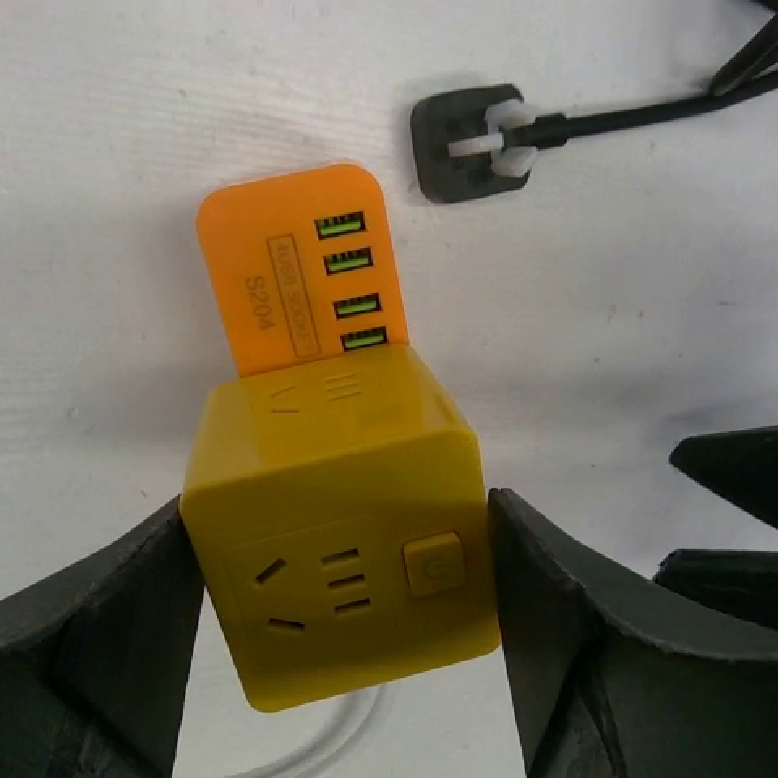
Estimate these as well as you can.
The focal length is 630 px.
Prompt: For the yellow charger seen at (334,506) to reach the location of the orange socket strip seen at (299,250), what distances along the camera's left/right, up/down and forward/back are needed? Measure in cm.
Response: left 1.3 cm, up 5.8 cm, forward 4.0 cm

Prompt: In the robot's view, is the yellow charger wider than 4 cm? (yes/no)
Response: yes

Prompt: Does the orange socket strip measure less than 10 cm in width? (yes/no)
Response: yes

